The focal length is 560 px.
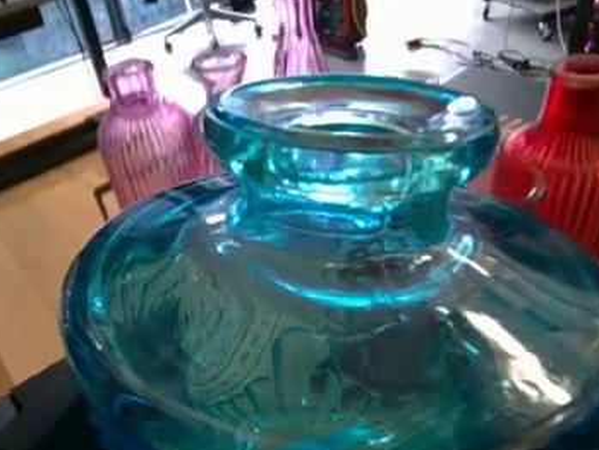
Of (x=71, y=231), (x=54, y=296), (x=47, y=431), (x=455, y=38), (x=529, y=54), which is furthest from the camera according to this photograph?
(x=455, y=38)

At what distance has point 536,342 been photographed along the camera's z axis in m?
0.068

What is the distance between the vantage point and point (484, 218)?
86 millimetres

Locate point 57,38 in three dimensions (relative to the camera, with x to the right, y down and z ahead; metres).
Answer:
(-1.532, -1.177, 3.455)

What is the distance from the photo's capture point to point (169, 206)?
8.7 cm

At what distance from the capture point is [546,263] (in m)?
0.080

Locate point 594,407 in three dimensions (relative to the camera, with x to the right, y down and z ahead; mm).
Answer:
(34, 21, 65)

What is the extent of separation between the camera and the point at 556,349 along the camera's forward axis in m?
0.068

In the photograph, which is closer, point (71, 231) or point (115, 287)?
point (115, 287)

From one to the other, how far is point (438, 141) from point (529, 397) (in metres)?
0.032

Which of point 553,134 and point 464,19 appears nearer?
point 553,134

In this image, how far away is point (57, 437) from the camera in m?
0.065

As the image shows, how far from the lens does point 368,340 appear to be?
0.065 metres

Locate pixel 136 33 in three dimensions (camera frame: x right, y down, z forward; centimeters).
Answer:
(-111.1, -129.8, 375.8)

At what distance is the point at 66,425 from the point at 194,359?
0.067 ft

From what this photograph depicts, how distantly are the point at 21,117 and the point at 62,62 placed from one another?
717 millimetres

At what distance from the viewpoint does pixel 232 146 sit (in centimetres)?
7.4

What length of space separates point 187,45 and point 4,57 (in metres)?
1.152

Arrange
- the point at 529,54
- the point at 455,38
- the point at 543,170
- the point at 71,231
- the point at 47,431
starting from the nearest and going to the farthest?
the point at 47,431
the point at 543,170
the point at 71,231
the point at 529,54
the point at 455,38

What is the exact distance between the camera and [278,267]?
7.1cm

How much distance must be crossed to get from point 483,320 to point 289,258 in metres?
0.025

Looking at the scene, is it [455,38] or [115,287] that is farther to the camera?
[455,38]

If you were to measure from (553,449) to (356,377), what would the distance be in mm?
23
